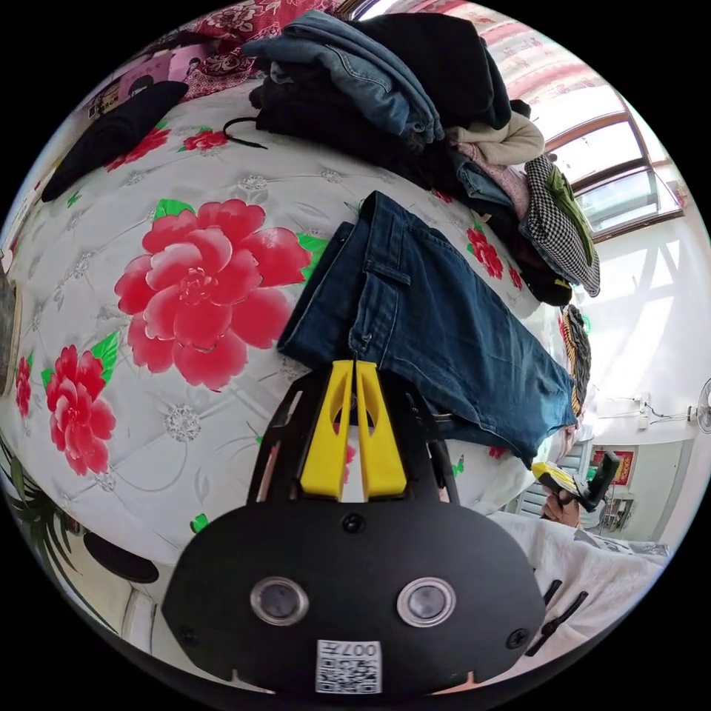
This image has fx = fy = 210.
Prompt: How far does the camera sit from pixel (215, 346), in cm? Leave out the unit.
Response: 16.2

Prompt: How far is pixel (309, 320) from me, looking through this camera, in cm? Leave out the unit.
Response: 20.1

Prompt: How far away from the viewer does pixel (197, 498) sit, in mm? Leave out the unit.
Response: 129

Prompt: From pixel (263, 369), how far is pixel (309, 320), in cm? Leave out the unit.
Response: 6.6

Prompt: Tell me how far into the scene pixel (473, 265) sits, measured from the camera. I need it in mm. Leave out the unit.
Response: 378

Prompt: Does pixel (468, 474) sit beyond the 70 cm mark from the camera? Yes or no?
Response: no

